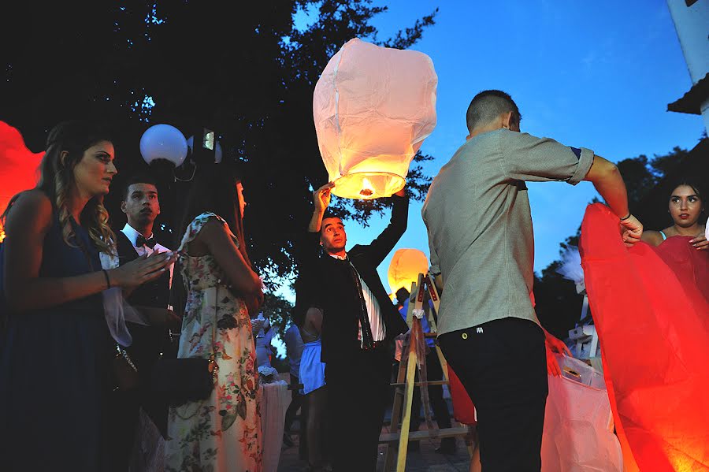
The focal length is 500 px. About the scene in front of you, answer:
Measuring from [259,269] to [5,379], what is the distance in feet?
31.9

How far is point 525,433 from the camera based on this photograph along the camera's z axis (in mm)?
1688

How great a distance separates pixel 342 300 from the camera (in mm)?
3455

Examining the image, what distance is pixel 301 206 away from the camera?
11125 mm

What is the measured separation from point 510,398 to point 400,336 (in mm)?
2767

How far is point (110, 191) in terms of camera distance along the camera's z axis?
815 cm

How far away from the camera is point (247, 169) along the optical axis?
34.6 feet

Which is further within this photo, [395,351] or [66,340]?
[395,351]

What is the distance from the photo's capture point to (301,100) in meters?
11.4

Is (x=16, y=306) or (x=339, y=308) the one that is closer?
(x=16, y=306)

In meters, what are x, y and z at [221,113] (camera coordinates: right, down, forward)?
(-2.53, -2.34, 9.47)

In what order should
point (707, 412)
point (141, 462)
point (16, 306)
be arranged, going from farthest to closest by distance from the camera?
point (141, 462) > point (707, 412) > point (16, 306)

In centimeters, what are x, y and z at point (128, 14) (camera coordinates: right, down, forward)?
(-427, -419, 942)

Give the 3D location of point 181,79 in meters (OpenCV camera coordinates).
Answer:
(-3.30, -2.99, 9.48)

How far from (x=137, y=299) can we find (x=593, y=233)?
225 cm

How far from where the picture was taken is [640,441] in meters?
2.34

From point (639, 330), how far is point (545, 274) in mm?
21753

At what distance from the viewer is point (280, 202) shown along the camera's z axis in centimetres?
1097

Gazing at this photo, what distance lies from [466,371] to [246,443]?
3.87ft

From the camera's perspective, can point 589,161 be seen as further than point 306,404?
No

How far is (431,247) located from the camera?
2.34m

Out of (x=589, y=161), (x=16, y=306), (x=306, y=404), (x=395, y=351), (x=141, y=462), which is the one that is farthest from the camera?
(x=306, y=404)

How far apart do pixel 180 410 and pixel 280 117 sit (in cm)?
942
